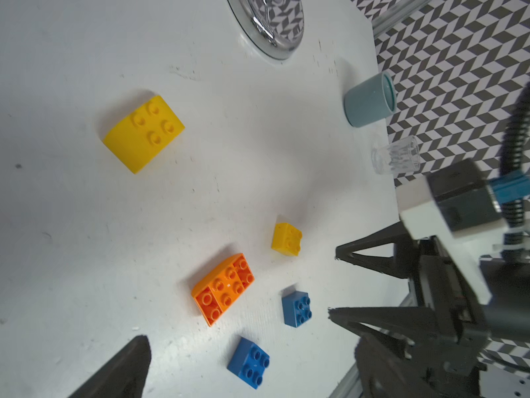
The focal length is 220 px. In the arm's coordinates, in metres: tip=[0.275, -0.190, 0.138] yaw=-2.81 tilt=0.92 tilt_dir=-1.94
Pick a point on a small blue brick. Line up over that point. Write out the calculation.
Small blue brick: pixel (249, 362)
Spot straight below the gripper: (145, 298)
Offset right in the picture ~ 0.102 m
Offset up in the picture ~ -0.067 m
Picture right, in the arm's axes = (cos(yaw), sin(yaw)) = (cos(-2.81), sin(-2.81)) = (-0.946, -0.326)
Picture up, in the arm's axes = (-sin(yaw), cos(yaw)) = (0.326, -0.946)
Move = offset right * picture right + offset up * picture up = 0.102 * (-0.946, -0.326) + (-0.067) * (0.326, -0.946) = (-0.118, 0.030) m
Target = tip + move = (0.275, -0.190) + (-0.118, 0.030) = (0.157, -0.160) m
Distance to move = sqrt((-0.118)**2 + 0.030**2) = 0.122 m
Lined up already (within 0.02 m)? 0.122 >= 0.02, so no
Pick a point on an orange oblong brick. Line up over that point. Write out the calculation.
Orange oblong brick: pixel (216, 292)
Spot straight below the gripper: (145, 298)
Offset right in the picture ~ 0.059 m
Offset up in the picture ~ 0.001 m
Picture right, in the arm's axes = (cos(yaw), sin(yaw)) = (cos(-2.81), sin(-2.81)) = (-0.946, -0.326)
Picture up, in the arm's axes = (-sin(yaw), cos(yaw)) = (0.326, -0.946)
Move = offset right * picture right + offset up * picture up = 0.059 * (-0.946, -0.326) + 0.001 * (0.326, -0.946) = (-0.055, -0.020) m
Target = tip + move = (0.275, -0.190) + (-0.055, -0.020) = (0.220, -0.210) m
Distance to move = sqrt((-0.055)**2 + (-0.020)**2) = 0.059 m
Lined up already (within 0.02 m)? 0.059 >= 0.02, so no
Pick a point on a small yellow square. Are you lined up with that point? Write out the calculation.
Small yellow square: pixel (287, 236)
Spot straight below the gripper: (145, 298)
Offset right in the picture ~ 0.159 m
Offset up in the picture ~ 0.054 m
Picture right, in the arm's axes = (cos(yaw), sin(yaw)) = (cos(-2.81), sin(-2.81)) = (-0.946, -0.326)
Picture up, in the arm's axes = (-sin(yaw), cos(yaw)) = (0.326, -0.946)
Move = offset right * picture right + offset up * picture up = 0.159 * (-0.946, -0.326) + 0.054 * (0.326, -0.946) = (-0.133, -0.103) m
Target = tip + move = (0.275, -0.190) + (-0.133, -0.103) = (0.142, -0.293) m
Distance to move = sqrt((-0.133)**2 + (-0.103)**2) = 0.168 m
Lined up (within 0.02 m)? 0.168 >= 0.02, so no
